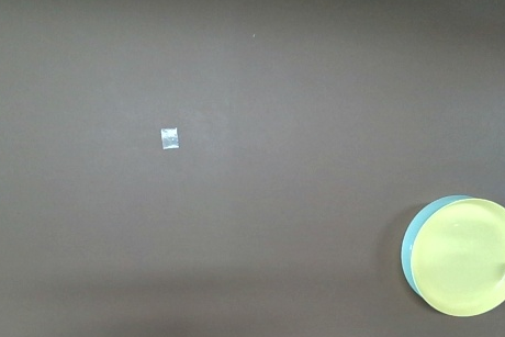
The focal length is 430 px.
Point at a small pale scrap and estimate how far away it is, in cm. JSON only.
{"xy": [169, 134], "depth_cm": 59.6}
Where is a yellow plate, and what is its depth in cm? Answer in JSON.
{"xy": [464, 249], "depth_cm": 60.0}
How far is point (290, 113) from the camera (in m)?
0.599
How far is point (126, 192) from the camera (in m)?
0.602
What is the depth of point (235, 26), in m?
0.584
